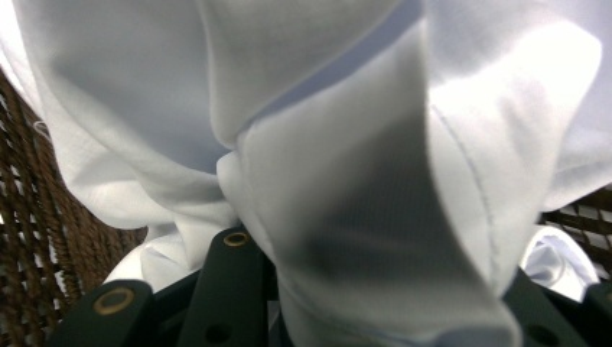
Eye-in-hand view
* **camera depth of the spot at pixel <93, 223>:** 0.185 m
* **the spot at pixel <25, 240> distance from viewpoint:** 0.171 m
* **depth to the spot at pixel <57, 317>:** 0.172 m
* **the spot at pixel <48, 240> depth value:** 0.179 m
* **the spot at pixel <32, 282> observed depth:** 0.168 m
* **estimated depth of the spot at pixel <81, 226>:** 0.185 m
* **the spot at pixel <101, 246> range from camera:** 0.185 m
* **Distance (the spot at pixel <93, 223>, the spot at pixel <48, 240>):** 0.025 m
